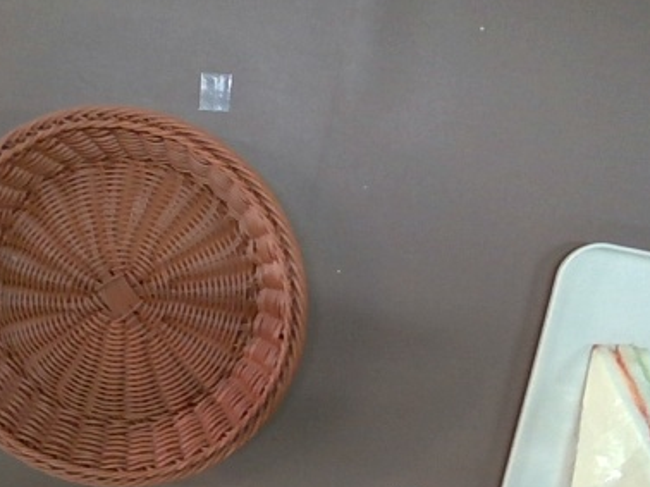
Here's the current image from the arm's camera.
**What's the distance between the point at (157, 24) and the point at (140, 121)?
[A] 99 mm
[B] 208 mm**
A

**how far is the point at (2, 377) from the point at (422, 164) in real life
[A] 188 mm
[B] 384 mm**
B

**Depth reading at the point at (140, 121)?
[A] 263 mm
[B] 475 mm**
B

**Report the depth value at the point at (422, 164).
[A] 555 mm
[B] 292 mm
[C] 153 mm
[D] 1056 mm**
A

